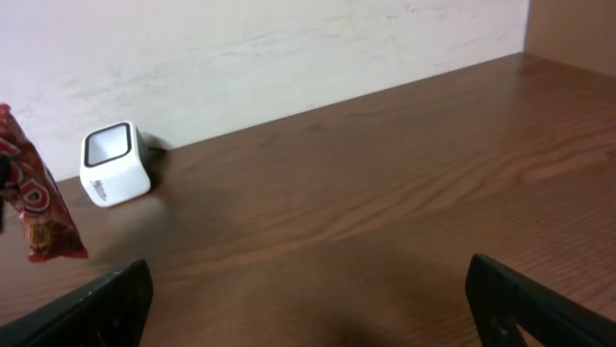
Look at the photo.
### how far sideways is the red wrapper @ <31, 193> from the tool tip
240 millimetres left

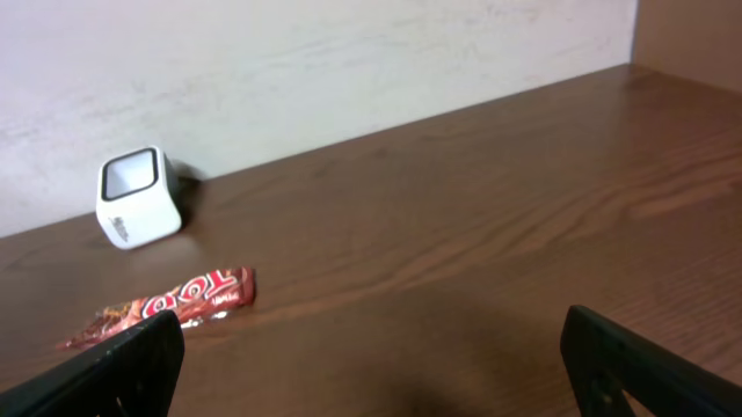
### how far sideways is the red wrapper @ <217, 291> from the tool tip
137 millimetres left

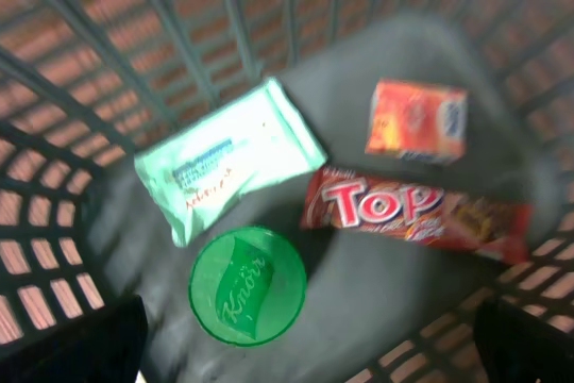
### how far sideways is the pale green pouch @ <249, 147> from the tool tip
43 millimetres left

